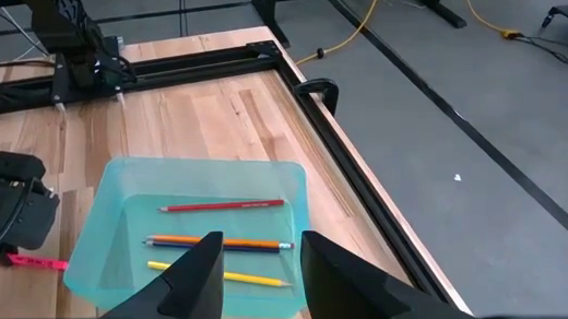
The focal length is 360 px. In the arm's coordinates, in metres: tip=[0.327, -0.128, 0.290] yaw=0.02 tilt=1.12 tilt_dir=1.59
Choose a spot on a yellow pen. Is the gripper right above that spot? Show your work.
Yellow pen: pixel (244, 278)
Where the gripper would land: below the image
Error right in the image ≈ 0.000 m
Error up in the image ≈ 0.151 m
Image right, in the arm's axes = (cos(yaw), sin(yaw)) = (cos(0.02), sin(0.02)) = (1.000, 0.020)
Image up, in the arm's axes = (-sin(yaw), cos(yaw)) = (-0.020, 1.000)
Move = error right × image right + error up × image up = 0.000 × (1.000, 0.020) + 0.151 × (-0.020, 1.000) = (-0.003, 0.151) m
Goal = tip + move = (0.327, -0.128) + (-0.003, 0.151) = (0.324, 0.023) m
Length of the move = √((-0.003)² + 0.151²) = 0.151 m
Lined up (within 0.02 m)? 0.151 ≥ 0.02, so no
